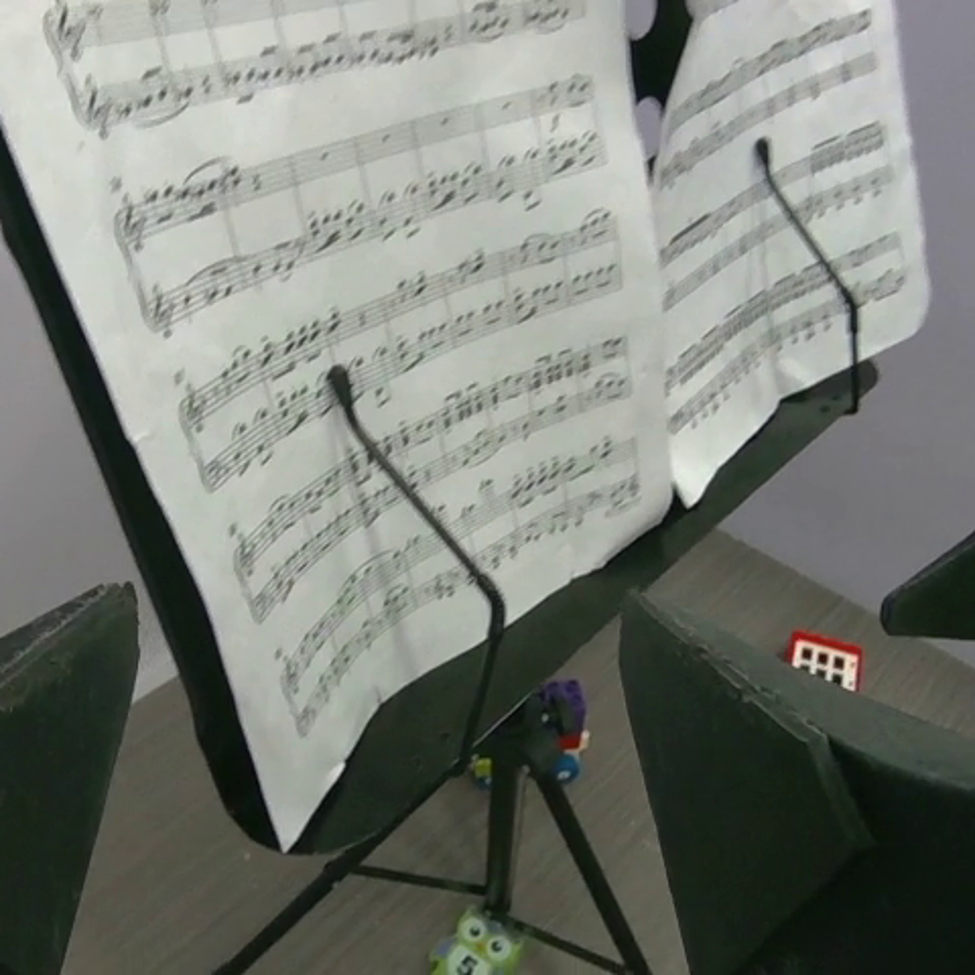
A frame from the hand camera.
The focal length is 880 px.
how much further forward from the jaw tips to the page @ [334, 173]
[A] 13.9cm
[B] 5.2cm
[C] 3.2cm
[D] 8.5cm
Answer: A
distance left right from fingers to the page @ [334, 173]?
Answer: Left 1.3cm
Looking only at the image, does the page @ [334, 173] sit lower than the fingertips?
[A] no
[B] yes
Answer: A
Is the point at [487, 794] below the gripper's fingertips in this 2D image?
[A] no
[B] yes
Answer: B
